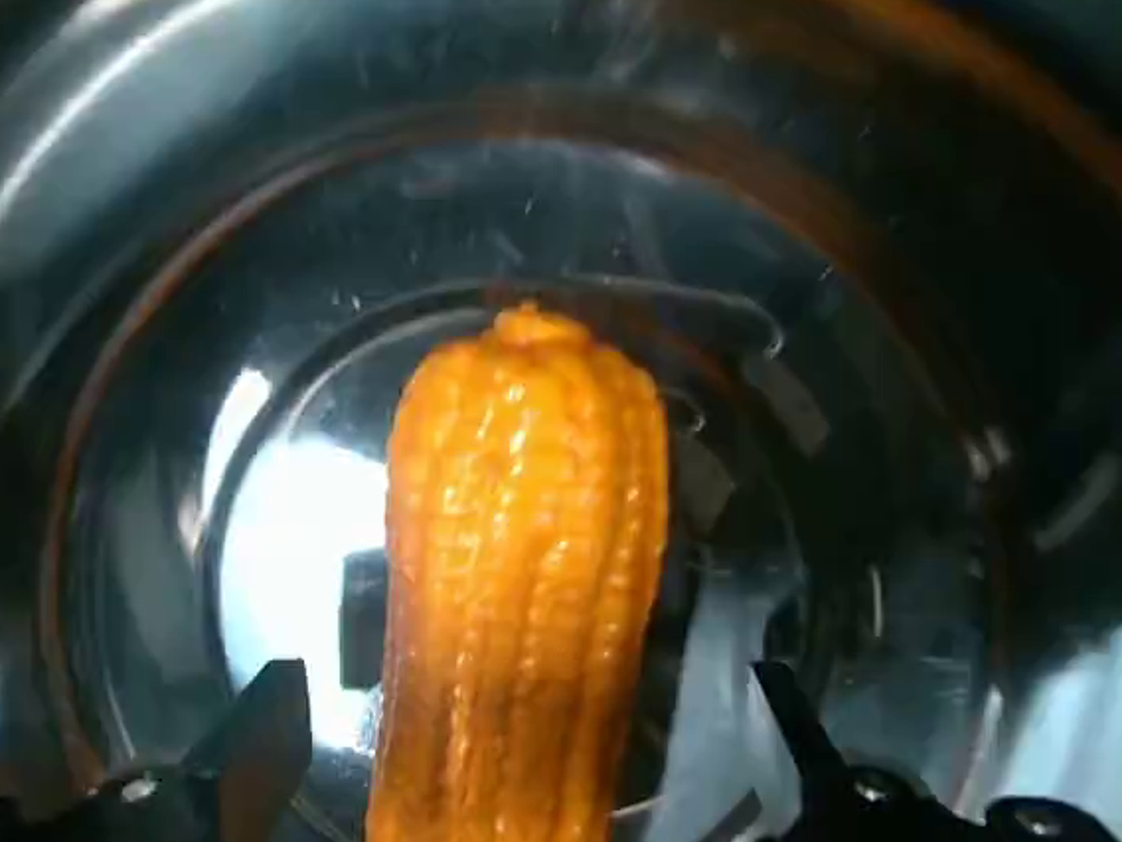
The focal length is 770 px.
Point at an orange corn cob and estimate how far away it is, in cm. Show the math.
Pixel: (518, 564)
Opposite edges: (390, 584), (656, 600)
Span in the image = √((656 − 390)² + (600 − 584)²) = 266 px
True span ≈ 4.7 cm
Depth = focal length × true span ÷ span in the image = 770 × 4.7 ÷ 266 = 13.6 cm
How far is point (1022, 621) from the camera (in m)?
0.156
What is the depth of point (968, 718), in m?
0.159
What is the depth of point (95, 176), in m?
0.148
